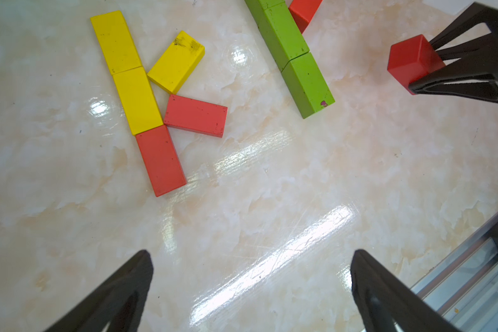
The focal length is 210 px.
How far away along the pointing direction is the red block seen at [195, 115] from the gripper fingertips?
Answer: The red block seen at [195, 115] is 14.2 centimetres ahead.
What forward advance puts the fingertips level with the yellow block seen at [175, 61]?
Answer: About 16.8 centimetres.
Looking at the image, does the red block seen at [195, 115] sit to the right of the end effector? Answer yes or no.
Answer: no
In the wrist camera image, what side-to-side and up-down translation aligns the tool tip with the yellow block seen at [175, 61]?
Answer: 8.1 centimetres to the left and 5.7 centimetres up should do it.
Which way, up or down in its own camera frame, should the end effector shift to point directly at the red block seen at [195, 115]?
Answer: Go up to aim at the red block seen at [195, 115].
